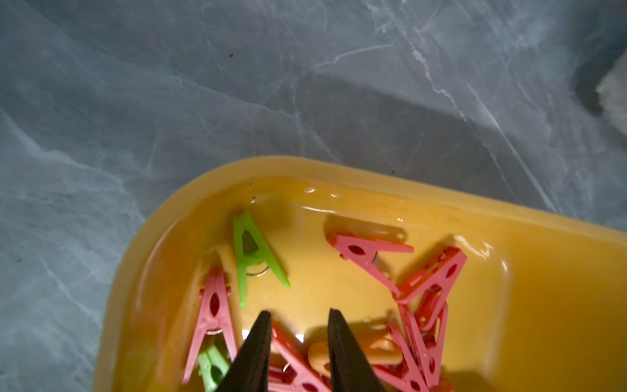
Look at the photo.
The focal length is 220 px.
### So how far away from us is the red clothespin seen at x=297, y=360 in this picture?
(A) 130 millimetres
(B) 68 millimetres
(A)

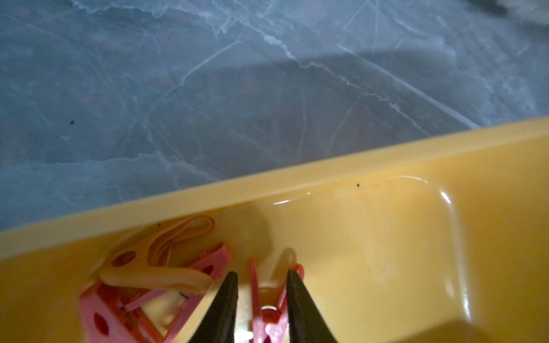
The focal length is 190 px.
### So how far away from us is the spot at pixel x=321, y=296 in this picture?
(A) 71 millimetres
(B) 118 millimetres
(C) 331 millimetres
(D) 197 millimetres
(B)

